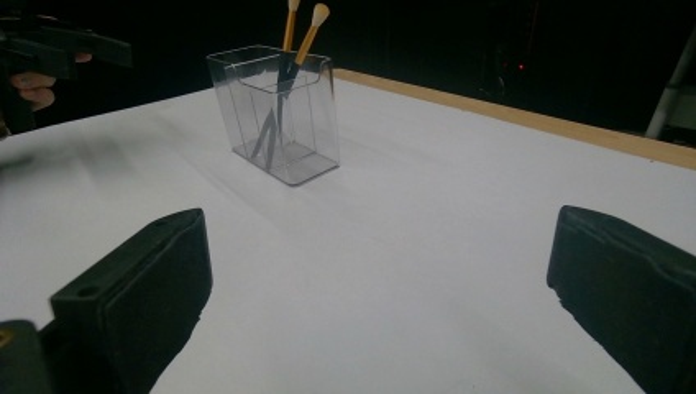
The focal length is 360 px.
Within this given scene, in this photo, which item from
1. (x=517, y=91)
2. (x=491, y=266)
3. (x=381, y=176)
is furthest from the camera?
(x=517, y=91)

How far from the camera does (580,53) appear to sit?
1.47 m

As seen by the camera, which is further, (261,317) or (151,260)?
(261,317)

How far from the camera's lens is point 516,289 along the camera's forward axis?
0.684 feet

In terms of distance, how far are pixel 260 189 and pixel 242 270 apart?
102 mm

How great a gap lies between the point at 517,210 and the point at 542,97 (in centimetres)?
168.6

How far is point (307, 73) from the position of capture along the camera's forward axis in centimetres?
32.3

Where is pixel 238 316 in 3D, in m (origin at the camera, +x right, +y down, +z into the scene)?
(-0.063, 0.069, 0.206)

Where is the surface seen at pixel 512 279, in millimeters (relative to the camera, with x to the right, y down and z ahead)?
(100, 50, 215)

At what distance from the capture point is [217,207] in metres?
0.30

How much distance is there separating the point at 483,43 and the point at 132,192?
5.209 feet

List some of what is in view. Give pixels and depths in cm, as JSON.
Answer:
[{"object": "brushes", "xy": [307, 43], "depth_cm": 31.0}, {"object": "holder", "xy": [276, 112], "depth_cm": 28.4}]

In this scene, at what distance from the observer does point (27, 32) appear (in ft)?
1.14

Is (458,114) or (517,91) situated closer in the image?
(458,114)

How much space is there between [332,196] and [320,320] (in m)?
0.13

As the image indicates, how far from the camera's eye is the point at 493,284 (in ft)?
0.70

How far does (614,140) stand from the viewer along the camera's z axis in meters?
0.39

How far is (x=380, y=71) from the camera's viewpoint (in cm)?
156.9
